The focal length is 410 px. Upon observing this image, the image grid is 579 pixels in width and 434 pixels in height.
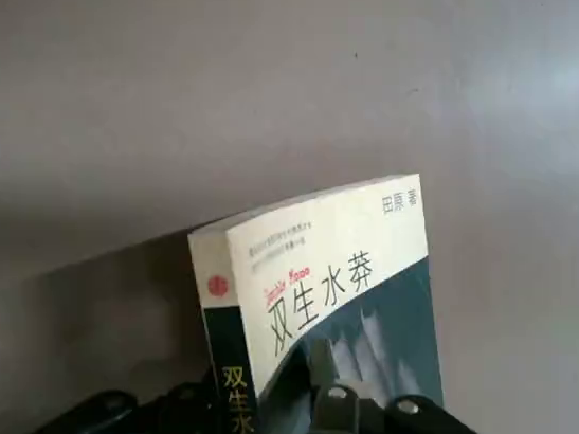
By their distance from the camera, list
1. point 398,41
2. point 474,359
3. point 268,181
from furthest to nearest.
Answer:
1. point 474,359
2. point 398,41
3. point 268,181

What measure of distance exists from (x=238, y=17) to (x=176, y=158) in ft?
0.222

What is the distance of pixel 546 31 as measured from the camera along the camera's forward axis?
0.399 meters

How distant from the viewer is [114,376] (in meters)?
0.140

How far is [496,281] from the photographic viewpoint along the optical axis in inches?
12.90

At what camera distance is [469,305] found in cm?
29.8

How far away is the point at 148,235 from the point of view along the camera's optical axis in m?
0.148

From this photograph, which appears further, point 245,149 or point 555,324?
point 555,324

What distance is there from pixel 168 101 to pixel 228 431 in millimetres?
115

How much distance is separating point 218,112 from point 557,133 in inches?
15.72

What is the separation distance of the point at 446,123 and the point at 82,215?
0.771ft

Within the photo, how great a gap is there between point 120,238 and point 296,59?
115 mm

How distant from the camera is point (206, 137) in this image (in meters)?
0.164

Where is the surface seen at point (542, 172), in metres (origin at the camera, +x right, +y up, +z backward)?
(0.245, 0.044, -0.391)

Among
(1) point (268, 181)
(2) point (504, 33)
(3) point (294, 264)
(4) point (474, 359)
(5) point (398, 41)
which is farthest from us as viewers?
(2) point (504, 33)

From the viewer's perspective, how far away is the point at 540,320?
0.388 m

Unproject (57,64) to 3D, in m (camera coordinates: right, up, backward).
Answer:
(-0.073, 0.048, -0.131)

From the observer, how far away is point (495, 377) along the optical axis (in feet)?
1.068

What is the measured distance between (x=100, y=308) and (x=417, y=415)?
0.104 m

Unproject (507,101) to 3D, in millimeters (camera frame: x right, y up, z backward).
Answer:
(184, 98, -342)

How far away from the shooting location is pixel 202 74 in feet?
0.534

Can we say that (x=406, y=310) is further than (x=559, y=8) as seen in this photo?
No

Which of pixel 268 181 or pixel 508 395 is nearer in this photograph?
pixel 268 181
